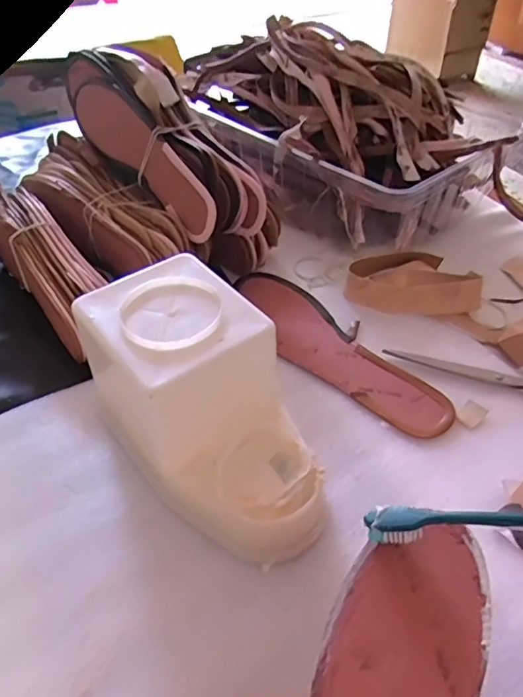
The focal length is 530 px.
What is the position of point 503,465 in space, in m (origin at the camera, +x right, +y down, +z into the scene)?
(0.178, 0.087, 0.387)

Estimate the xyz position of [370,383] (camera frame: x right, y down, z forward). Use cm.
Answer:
(9.1, 3.0, 44.0)

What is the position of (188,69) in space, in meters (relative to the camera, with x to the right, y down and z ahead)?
(-0.103, -0.391, 0.737)

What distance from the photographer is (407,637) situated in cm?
26.3

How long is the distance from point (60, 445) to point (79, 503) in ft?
0.184

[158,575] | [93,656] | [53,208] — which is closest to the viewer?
[93,656]

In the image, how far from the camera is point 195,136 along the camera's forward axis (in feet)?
1.695

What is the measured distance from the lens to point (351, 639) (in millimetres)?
260

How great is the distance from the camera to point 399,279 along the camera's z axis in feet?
1.787

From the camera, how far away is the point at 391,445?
0.403 m

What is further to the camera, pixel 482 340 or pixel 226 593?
pixel 482 340

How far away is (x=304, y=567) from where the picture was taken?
338 mm

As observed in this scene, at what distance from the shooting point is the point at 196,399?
31.8cm

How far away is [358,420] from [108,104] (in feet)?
1.322

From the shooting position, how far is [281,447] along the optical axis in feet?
1.178

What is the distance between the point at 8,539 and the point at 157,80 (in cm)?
44.4

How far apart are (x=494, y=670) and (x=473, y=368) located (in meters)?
0.234

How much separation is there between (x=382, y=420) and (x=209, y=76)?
523 millimetres

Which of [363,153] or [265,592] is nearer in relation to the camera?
[265,592]

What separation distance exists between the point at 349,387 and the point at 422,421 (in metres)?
0.064

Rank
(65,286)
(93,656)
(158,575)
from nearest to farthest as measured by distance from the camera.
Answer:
(93,656)
(158,575)
(65,286)

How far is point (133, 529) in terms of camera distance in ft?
1.157

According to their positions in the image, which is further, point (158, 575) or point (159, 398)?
point (158, 575)
